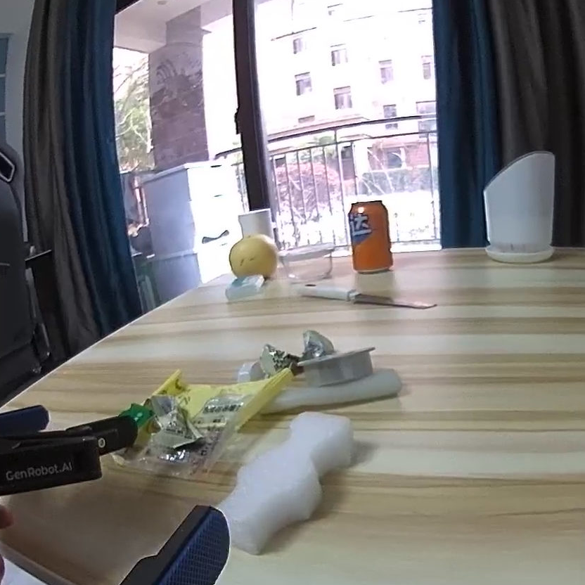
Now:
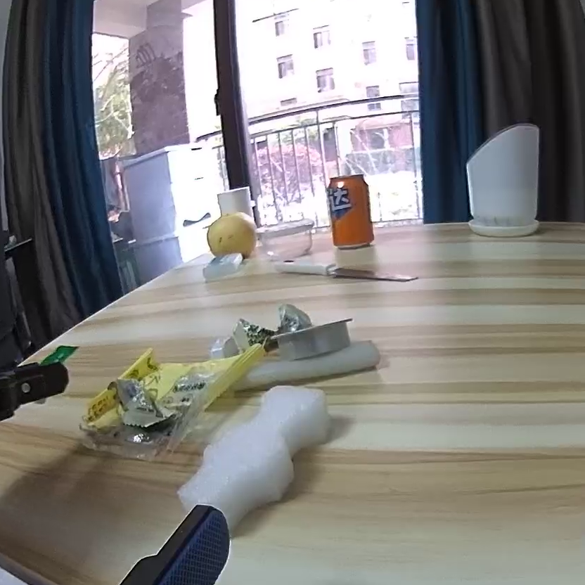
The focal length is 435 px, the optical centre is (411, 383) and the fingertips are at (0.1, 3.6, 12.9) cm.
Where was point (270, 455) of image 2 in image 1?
[301, 477]
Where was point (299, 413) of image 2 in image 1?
[327, 439]
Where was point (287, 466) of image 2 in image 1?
[316, 487]
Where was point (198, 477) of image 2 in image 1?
[233, 496]
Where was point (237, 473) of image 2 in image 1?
[270, 494]
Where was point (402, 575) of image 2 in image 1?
out of view
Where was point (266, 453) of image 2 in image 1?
[297, 475]
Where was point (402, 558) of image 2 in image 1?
[425, 575]
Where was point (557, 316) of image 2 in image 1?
[571, 346]
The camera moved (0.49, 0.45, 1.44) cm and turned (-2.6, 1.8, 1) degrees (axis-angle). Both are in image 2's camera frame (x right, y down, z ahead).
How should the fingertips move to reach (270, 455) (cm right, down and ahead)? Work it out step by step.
Match in image 1: (301, 477)
Lens distortion: too large to triangulate
Estimated depth ≈ 17.2 cm
Right of the camera ≈ -5.9 cm
Down from the camera ≈ 3.0 cm
Offset = (right, down, depth) - fingertips = (-5.9, 3.0, 17.2) - (0.1, 3.6, 12.9) = (-6.0, -0.6, 4.3) cm
Would closing now pinch that exact spot? no
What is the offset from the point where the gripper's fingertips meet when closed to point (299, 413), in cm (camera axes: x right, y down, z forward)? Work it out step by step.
Match in image 1: (327, 439)
Lens distortion: too large to triangulate
Estimated depth ≈ 20.0 cm
Right of the camera ≈ -5.3 cm
Down from the camera ≈ 1.4 cm
Offset = (right, down, depth) - fingertips = (-5.3, 1.4, 20.0) - (0.1, 3.6, 12.9) = (-5.4, -2.2, 7.1) cm
Would closing now pinch that exact spot? no
